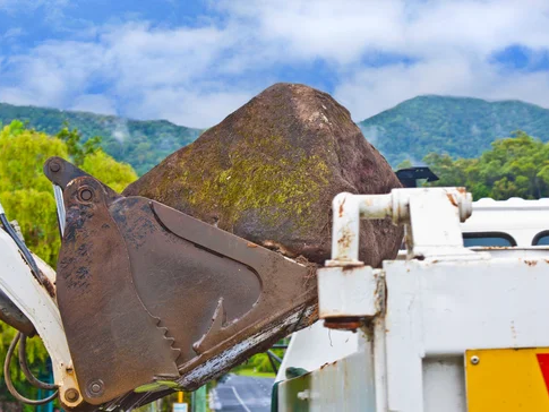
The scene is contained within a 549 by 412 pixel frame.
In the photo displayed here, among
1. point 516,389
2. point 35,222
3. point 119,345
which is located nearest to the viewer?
point 516,389

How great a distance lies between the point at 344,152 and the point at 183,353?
0.79m

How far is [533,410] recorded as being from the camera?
5.55 ft

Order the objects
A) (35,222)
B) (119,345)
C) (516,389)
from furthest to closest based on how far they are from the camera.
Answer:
1. (35,222)
2. (119,345)
3. (516,389)

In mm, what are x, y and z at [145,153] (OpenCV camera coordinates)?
(-10636, -4339, 77483)

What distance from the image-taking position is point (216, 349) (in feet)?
8.24

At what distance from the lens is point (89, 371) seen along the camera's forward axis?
257cm

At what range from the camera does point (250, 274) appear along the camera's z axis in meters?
2.55

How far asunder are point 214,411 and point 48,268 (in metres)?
36.4

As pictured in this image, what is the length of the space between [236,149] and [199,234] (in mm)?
395

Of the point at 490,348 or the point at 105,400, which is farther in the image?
the point at 105,400

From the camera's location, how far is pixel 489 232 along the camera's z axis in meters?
4.13

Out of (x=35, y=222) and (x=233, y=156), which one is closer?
(x=233, y=156)

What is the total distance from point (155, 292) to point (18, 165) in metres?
14.0

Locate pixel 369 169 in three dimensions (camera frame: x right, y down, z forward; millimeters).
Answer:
(301, -116, 2973)

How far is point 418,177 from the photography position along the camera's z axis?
4314mm

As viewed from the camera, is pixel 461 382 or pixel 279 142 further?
pixel 279 142

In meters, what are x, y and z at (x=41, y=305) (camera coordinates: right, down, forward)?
(-0.72, 0.30, 2.90)

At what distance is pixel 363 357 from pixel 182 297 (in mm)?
707

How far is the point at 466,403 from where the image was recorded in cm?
171

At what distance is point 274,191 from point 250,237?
16 centimetres

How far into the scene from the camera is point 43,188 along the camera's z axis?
15.7 m

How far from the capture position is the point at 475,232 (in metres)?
4.11
